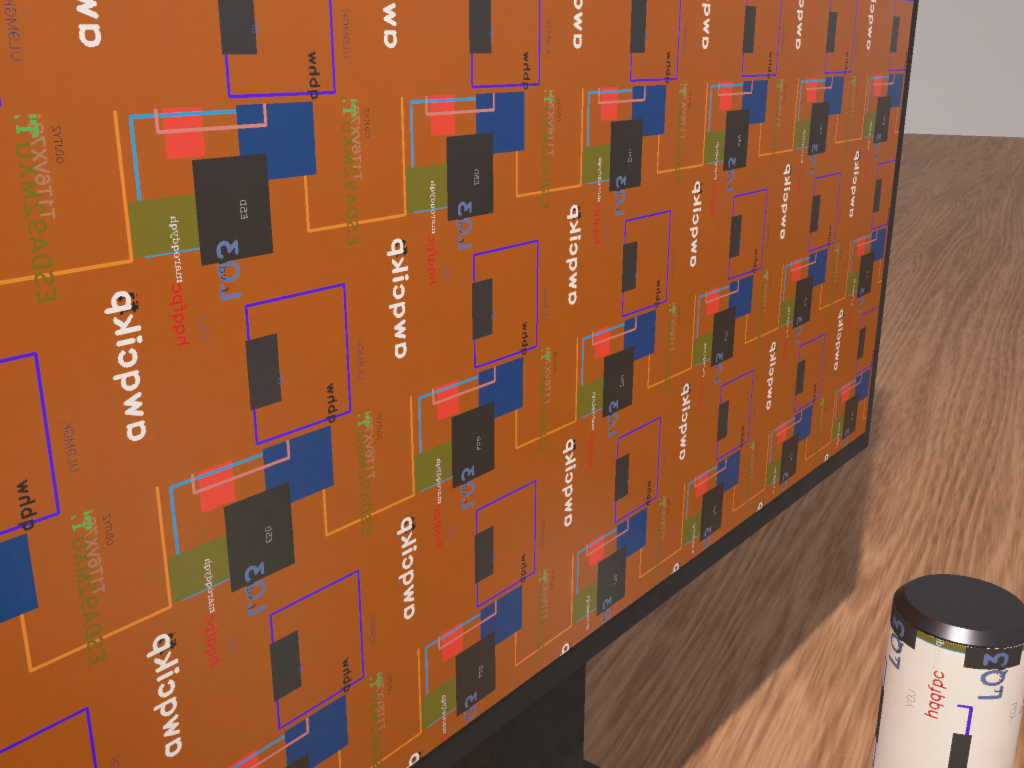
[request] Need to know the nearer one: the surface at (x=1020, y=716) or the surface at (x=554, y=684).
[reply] The surface at (x=554, y=684)
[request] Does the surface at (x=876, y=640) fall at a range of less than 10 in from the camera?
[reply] No
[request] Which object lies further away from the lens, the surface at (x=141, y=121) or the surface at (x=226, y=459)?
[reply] The surface at (x=226, y=459)
